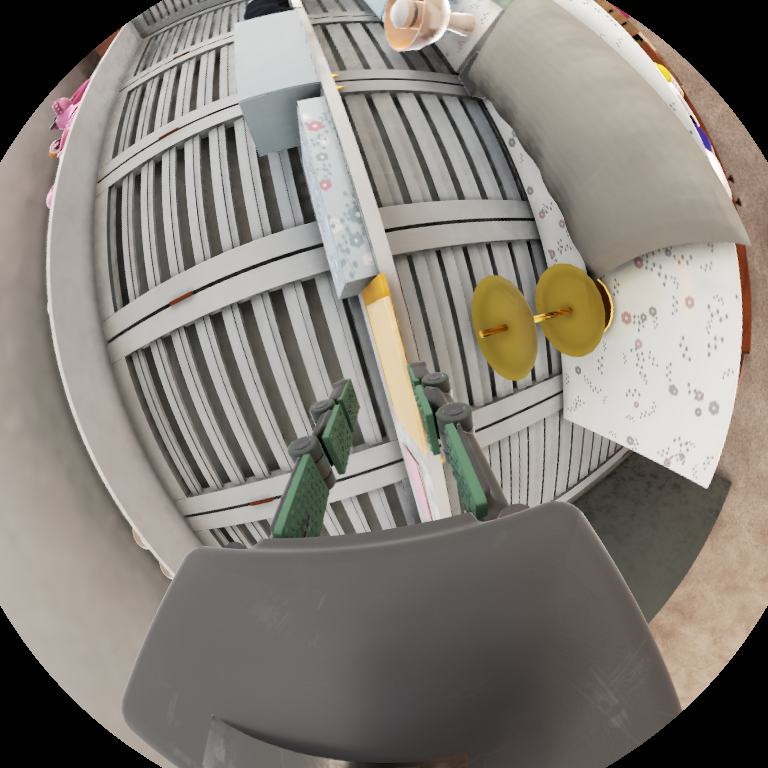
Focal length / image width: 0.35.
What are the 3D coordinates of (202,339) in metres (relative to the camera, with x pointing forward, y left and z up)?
(0.377, 0.308, 0.076)

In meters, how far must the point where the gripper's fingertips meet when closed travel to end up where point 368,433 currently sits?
0.313

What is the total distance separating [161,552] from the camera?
0.999 ft

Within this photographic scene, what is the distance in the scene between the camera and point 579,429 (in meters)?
0.602

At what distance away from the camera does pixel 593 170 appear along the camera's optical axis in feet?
0.563

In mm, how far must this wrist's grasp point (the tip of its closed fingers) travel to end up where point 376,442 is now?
322

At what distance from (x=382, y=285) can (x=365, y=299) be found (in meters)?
0.103

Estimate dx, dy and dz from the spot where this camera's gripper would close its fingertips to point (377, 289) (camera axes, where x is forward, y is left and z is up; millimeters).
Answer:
(61, 5, 95)

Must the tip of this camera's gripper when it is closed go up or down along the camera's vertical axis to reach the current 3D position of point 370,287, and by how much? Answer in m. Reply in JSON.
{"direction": "up", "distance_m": 0.108}

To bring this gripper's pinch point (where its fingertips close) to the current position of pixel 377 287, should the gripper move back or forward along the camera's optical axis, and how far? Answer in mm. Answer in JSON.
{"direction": "forward", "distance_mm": 59}

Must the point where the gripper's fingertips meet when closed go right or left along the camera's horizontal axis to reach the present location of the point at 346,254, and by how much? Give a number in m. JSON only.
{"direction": "left", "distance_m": 0.034}

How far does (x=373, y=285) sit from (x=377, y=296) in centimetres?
1.2

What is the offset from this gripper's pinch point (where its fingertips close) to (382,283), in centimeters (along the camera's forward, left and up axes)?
(4.3, 0.0, 9.4)

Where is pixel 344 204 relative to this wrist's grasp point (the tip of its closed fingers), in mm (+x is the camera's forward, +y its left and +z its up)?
(42, 37, 180)

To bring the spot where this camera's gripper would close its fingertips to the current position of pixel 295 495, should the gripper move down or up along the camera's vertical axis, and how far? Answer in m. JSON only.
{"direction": "down", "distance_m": 0.030}

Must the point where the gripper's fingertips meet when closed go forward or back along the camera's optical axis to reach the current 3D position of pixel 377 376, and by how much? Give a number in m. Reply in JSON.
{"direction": "forward", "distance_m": 0.272}

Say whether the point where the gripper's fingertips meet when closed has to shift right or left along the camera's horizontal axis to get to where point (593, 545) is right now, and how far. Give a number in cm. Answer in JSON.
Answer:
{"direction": "right", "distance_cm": 3.4}

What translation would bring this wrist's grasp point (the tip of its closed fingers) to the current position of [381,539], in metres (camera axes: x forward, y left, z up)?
(-0.122, 0.000, -0.022)

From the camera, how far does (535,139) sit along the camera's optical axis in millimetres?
215
